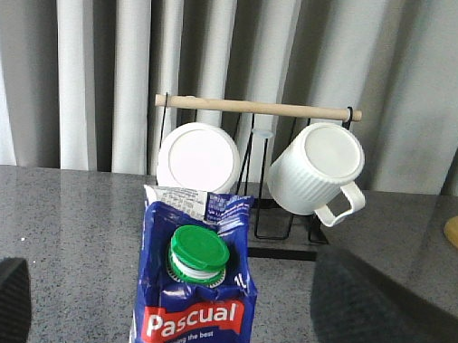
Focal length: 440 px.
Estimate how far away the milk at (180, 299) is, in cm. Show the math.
True size ~ 5.7 cm
Opposite edges: (136, 294), (254, 308)
Size in the image = sqrt((254 - 136)**2 + (308 - 294)**2) = 119 px
Distance from the camera = focal length * true size / size in the image = 440 * 5.7 / 119 = 21.1 cm
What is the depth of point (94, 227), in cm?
56.8
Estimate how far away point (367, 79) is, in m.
0.652
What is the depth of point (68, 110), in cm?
67.2
